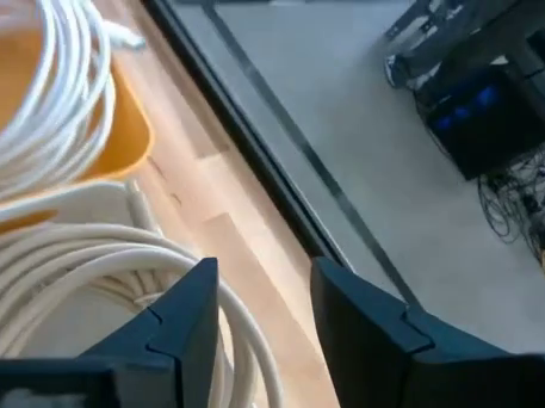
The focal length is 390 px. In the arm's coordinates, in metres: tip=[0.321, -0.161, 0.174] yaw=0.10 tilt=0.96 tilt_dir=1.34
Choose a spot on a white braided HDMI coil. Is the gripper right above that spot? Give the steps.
White braided HDMI coil: pixel (45, 147)
Where the gripper would land: (138, 368)
Gap right in the image ≈ -0.080 m
Gap up in the image ≈ 0.100 m
Image right, in the arm's axes = (cos(yaw), sin(yaw)) = (cos(0.10), sin(0.10)) = (0.995, 0.100)
Image up, in the arm's axes = (-sin(yaw), cos(yaw)) = (-0.100, 0.995)
Move = gap right × image right + gap up × image up = -0.080 × (0.995, 0.100) + 0.100 × (-0.100, 0.995) = (-0.090, 0.091) m
New position = tip + move = (0.321, -0.161) + (-0.090, 0.091) = (0.231, -0.070) m
Length of the move = √((-0.090)² + 0.091²) = 0.128 m
Lined up (within 0.02 m)? 0.128 ≥ 0.02, so no
